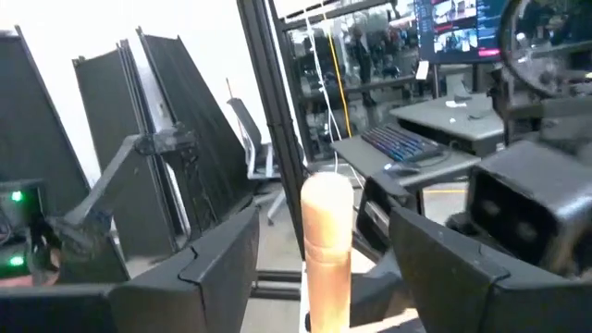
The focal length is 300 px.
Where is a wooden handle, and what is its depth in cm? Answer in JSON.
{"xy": [327, 191], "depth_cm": 9.9}
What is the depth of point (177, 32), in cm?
303.0
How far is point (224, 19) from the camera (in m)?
3.209
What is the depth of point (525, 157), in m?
0.145
